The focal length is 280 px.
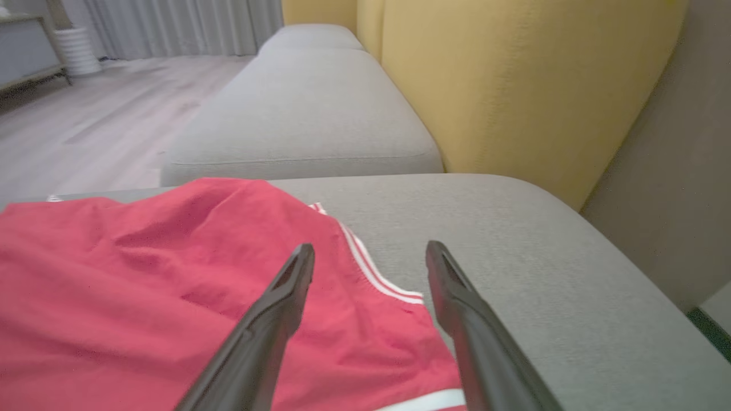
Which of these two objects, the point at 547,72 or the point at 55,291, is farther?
the point at 547,72

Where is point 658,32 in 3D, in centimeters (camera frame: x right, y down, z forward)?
(43.5, -29.2, 38.7)

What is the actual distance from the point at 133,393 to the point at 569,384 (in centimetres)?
28.5

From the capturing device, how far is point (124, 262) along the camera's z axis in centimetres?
22.8

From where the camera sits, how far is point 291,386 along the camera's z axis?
0.168m

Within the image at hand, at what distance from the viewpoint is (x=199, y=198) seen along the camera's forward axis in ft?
0.831

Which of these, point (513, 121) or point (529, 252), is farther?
point (513, 121)

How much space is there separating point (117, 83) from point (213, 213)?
2874mm

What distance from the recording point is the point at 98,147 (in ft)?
4.206

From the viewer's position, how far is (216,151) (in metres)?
0.513

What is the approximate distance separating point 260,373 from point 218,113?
0.689 m

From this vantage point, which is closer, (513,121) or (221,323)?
(221,323)

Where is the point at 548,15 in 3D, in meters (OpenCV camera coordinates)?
(0.253, -0.297, 0.376)

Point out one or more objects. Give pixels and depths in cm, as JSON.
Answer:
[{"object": "red garment", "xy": [143, 273], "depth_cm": 22.5}, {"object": "grey cushion", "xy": [514, 245], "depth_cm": 29.1}]

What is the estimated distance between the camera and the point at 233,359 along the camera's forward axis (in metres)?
0.065

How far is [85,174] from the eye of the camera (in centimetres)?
110.0

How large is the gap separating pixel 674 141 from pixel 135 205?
0.753 m

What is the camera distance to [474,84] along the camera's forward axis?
1.614ft
